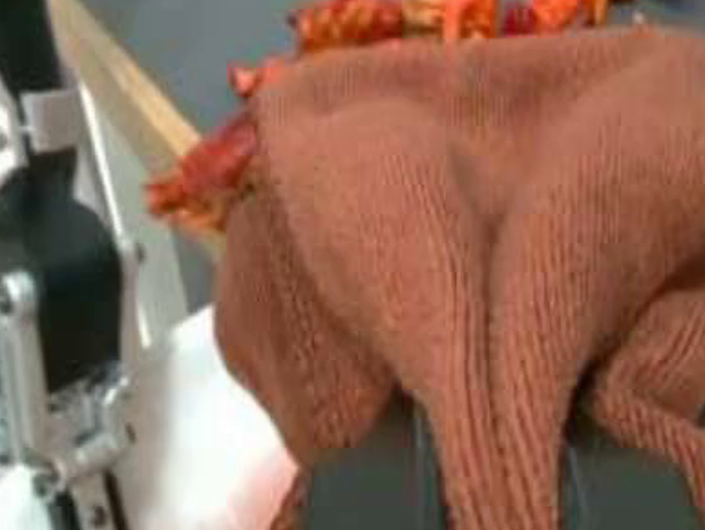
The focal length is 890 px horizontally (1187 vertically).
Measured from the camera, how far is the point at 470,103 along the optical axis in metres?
0.178

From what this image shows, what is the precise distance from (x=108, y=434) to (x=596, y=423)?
20.1cm

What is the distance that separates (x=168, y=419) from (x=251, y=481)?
33 millimetres

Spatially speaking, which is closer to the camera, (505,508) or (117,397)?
(505,508)

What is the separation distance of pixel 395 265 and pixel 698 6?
206mm

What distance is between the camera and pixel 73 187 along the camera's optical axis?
284 mm

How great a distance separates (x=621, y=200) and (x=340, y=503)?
6.3 centimetres

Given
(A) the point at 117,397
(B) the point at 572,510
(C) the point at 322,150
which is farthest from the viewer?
(A) the point at 117,397

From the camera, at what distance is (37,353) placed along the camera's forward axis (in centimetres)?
26.5

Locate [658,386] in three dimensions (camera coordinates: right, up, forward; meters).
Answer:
(0.049, -0.014, 0.138)

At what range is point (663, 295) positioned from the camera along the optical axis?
14.8 cm

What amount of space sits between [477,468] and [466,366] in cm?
1.3

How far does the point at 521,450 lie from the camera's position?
0.113 m

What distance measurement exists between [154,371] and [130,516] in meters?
0.039

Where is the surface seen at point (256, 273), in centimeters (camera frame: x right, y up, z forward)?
(-1.8, -0.2, 16.9)

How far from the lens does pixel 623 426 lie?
0.126 metres

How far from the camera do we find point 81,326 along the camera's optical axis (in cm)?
27.5

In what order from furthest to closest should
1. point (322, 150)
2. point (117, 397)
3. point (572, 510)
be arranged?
point (117, 397)
point (322, 150)
point (572, 510)

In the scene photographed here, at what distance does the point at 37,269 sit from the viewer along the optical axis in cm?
26.1

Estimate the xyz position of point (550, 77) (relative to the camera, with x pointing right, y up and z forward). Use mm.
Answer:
(40, 28, 181)

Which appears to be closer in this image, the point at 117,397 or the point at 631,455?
the point at 631,455

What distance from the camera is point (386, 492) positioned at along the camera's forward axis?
0.351 feet
